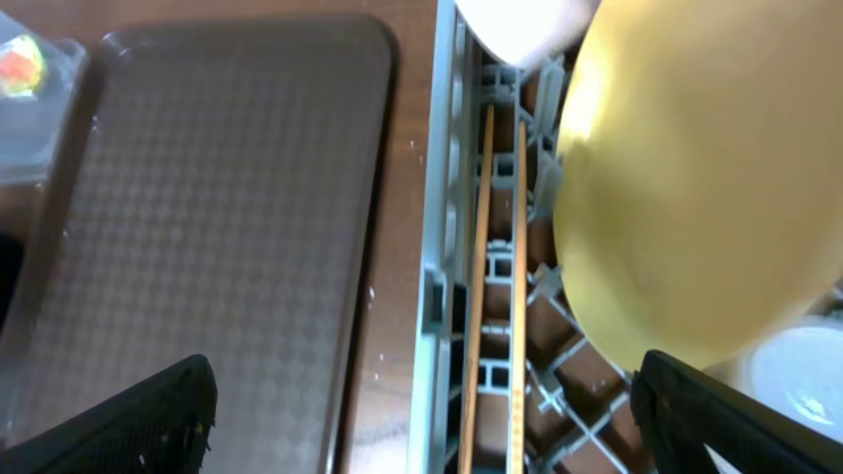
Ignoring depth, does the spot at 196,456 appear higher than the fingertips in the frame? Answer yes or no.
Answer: no
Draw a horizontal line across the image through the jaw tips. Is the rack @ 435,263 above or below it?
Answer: above
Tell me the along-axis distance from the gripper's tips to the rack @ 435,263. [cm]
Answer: 10.2
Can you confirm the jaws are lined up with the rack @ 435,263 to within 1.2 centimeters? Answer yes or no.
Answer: no
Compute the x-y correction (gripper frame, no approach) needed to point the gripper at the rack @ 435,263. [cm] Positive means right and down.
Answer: (0.8, 2.3)
